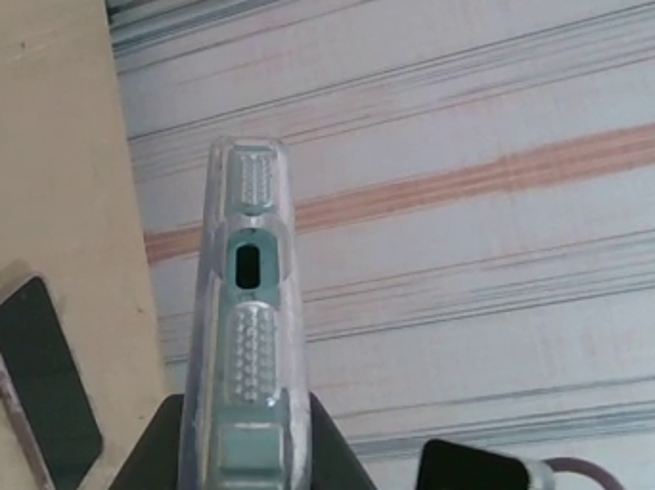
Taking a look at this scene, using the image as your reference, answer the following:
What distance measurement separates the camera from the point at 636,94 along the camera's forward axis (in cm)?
67.8

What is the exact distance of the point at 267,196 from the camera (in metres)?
0.097

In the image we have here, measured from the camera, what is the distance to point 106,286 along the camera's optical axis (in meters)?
0.616

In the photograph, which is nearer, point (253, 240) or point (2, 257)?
point (253, 240)

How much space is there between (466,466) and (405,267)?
1.470 feet

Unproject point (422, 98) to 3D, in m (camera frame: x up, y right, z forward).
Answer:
(0.139, 0.088, 0.713)

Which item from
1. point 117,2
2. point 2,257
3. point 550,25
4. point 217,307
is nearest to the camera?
point 217,307

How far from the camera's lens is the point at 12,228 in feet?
1.649

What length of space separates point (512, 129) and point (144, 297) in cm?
36.9

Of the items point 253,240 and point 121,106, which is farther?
point 121,106

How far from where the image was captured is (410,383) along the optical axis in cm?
72.5

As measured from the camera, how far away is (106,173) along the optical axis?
2.128 ft

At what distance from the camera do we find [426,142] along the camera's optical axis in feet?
2.343

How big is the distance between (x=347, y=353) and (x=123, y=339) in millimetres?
219

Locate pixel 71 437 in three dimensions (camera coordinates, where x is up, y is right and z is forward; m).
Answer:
(-0.134, -0.178, 0.516)

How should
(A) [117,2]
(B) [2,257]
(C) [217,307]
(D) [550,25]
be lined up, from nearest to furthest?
1. (C) [217,307]
2. (B) [2,257]
3. (D) [550,25]
4. (A) [117,2]

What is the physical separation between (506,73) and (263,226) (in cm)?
64.8

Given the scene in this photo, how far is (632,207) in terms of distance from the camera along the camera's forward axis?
2.239ft

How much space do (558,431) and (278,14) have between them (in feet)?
1.529

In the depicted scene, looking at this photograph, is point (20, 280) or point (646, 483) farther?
point (646, 483)

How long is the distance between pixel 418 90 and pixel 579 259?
0.207 m

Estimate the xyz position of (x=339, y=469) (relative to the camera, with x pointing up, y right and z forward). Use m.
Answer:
(-0.022, 0.001, 0.078)

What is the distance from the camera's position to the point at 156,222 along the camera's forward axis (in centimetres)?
77.1
